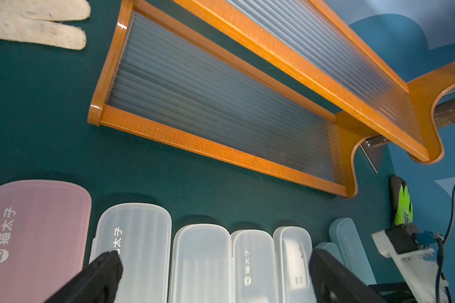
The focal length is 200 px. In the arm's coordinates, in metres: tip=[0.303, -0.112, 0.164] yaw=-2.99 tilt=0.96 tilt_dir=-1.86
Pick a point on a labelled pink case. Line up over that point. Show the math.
Labelled pink case: pixel (24, 257)
Going straight down, the gripper lands at: (148, 238)
Offset right in the image ≈ -0.095 m
Offset up in the image ≈ -0.010 m
Image right, in the arm's axes = (cos(yaw), sin(yaw)) = (cos(-2.99), sin(-2.99)) = (-0.989, -0.151)
Image up, in the arm's axes = (-sin(yaw), cos(yaw)) = (0.151, -0.989)
Move = offset right × image right + offset up × image up = -0.095 × (-0.989, -0.151) + (-0.010) × (0.151, -0.989) = (0.092, 0.024) m
New position = tip + move = (0.303, -0.112) + (0.092, 0.024) = (0.395, -0.088) m
Length of the move = √(0.092² + 0.024²) = 0.095 m
Lined up before moving (within 0.02 m)? 0.095 ≥ 0.02, so no
